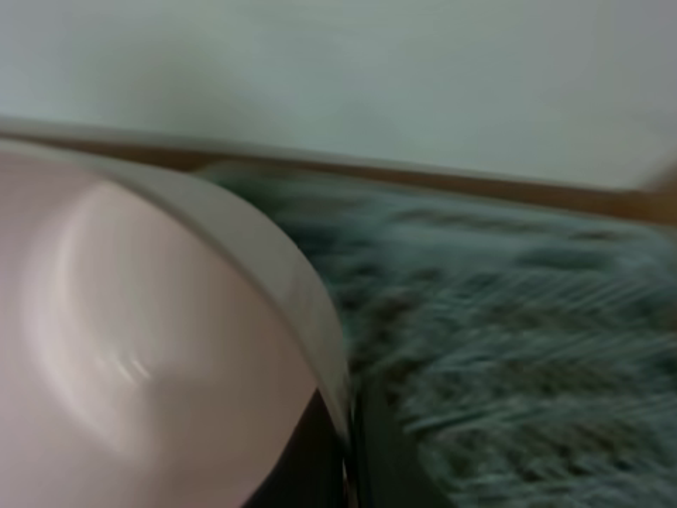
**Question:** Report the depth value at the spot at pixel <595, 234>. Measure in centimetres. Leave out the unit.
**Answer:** 45.0

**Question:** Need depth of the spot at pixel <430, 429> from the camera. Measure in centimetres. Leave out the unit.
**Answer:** 36.9

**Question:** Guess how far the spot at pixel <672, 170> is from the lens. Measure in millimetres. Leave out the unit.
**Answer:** 573

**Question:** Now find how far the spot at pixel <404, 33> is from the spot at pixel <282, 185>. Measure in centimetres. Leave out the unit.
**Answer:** 16.8

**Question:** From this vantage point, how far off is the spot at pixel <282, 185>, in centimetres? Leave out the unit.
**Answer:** 42.9

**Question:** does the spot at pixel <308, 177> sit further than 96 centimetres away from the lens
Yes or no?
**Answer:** no

